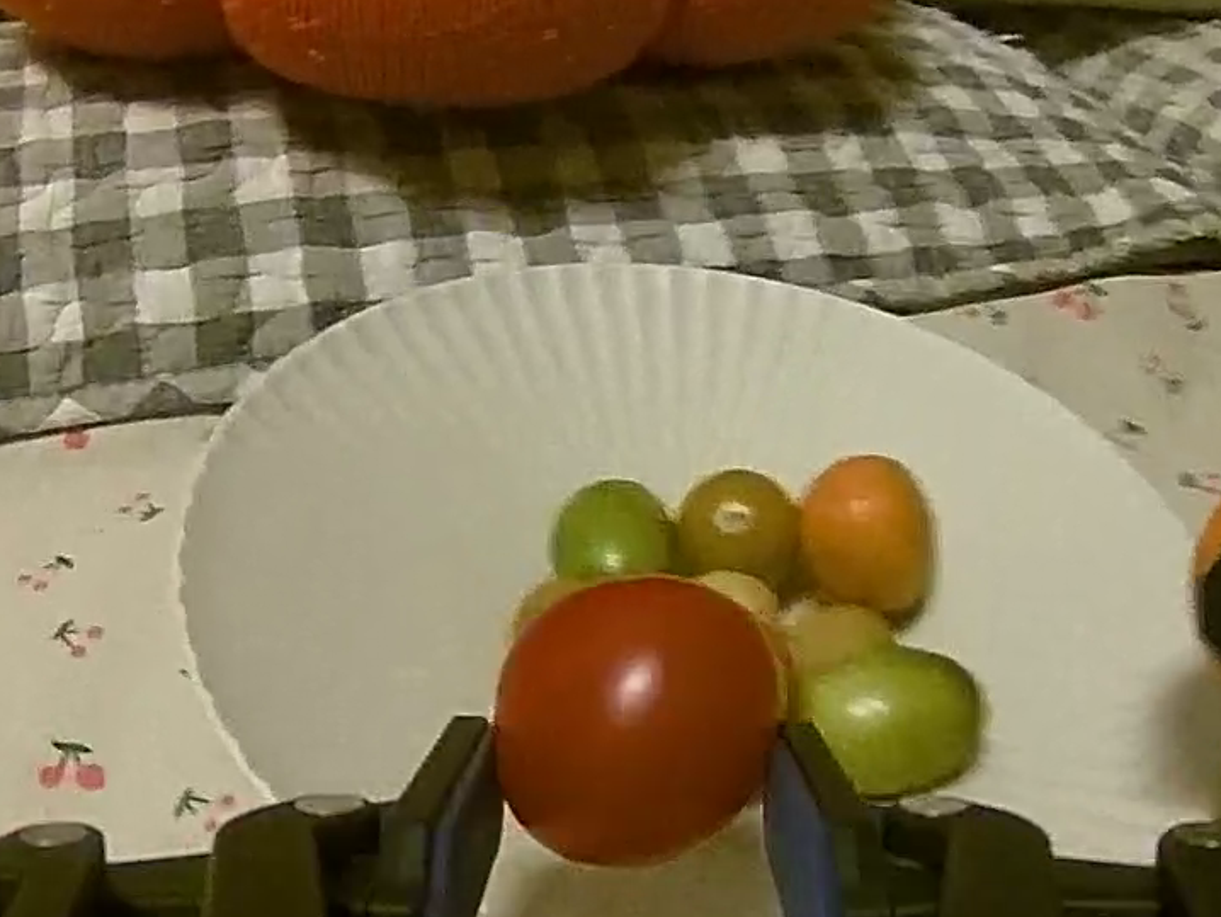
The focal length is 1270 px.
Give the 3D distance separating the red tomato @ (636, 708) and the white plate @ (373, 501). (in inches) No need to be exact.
My estimate is 5 inches.
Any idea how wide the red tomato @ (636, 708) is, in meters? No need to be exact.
Maybe 0.03 meters.
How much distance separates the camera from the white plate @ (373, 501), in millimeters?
That's 263 millimeters.
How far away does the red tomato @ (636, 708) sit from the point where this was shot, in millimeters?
I'd estimate 139 millimeters.
